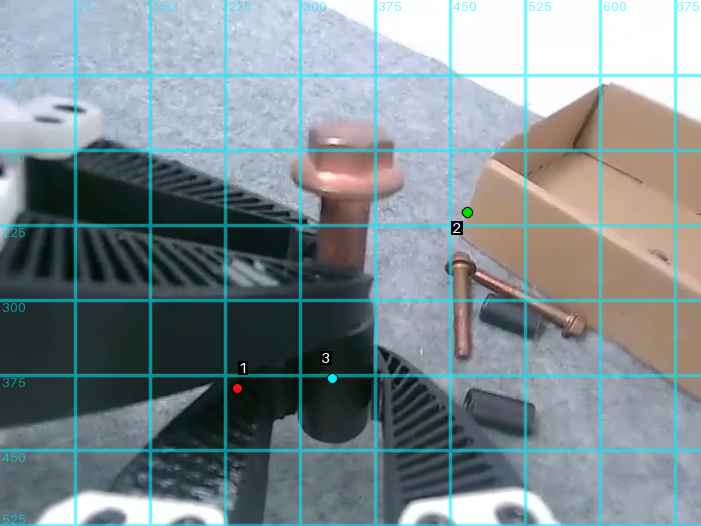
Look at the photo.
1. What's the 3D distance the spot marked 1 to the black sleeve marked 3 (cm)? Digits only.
2.2
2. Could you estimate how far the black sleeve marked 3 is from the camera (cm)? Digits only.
11.5
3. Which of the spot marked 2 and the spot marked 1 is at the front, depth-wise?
spot marked 1
